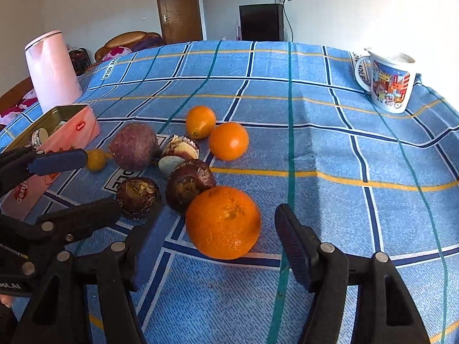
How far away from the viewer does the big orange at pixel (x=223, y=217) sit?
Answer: About 10.8 cm
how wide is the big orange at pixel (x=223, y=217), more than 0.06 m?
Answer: No
